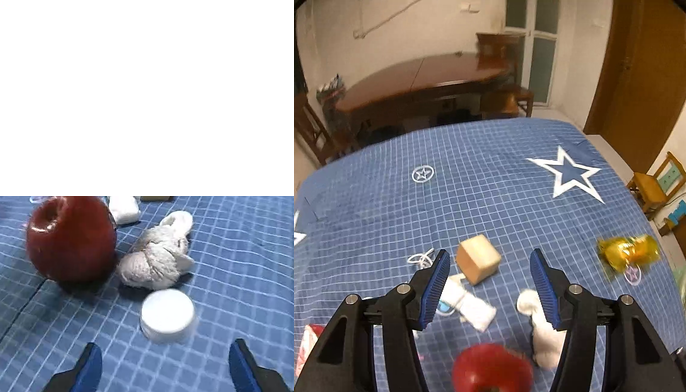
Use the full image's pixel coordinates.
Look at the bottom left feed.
- Looking at the white cap @ column 167, row 316, how wide is it, in centimetres? Use a full sentence.
- For the white cap @ column 167, row 316, the width is 3.6 centimeters.
- distance camera the white cap @ column 167, row 316
Answer in centimetres. Use a full sentence.
- The z-distance from the camera to the white cap @ column 167, row 316 is 17.0 centimeters.
